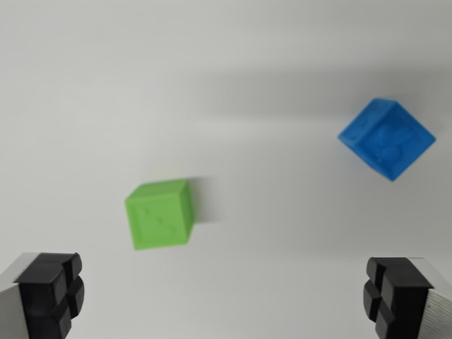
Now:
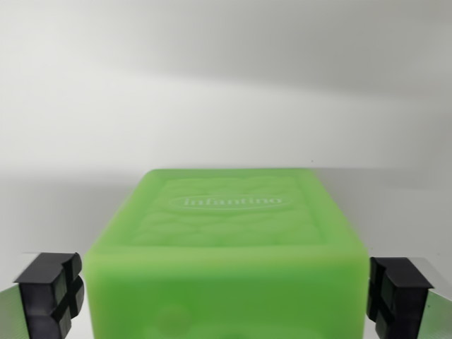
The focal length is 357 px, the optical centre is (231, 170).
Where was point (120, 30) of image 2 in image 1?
[126, 147]
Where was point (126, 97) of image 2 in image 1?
[129, 165]
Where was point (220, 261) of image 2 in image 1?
[150, 199]
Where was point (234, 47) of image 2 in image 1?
[157, 148]
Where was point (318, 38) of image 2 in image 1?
[179, 143]
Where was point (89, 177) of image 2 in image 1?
[121, 189]
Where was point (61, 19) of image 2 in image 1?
[110, 147]
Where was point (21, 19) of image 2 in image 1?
[99, 148]
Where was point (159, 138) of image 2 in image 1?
[140, 175]
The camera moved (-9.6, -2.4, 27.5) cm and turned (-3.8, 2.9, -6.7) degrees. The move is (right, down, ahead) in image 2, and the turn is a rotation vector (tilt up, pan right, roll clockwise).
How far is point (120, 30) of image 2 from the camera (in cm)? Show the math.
In image 1: (126, 147)
Lens distortion: small
Corrected for the turn = (126, 147) rotated by (3.8, -2.9, 6.7) degrees = (110, 109)
Shift in y = 109 - 30 = 79 px
Pixels from centre = 109 - 170 = -61 px
Depth = (focal length * move down - pixels from centre * move ahead) / shift = (357 * (-2.4) - (-61) * 27.5) / 79 = (-856.8 - (-1677.5)) / 79 = 820.7 / 79 = 10.4 cm
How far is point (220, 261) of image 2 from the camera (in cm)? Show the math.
In image 1: (150, 199)
Lens distortion: small
Corrected for the turn = (150, 199) rotated by (3.8, -2.9, 6.7) degrees = (130, 165)
Shift in y = 165 - 261 = -96 px
Pixels from centre = 165 - 170 = -5 px
Depth = (focal length * move down - pixels from centre * move ahead) / shift = (357 * (-2.4) - (-5) * 27.5) / (-96) = (-856.8 - (-137.5)) / (-96) = -719.3 / (-96) = 7.5 cm
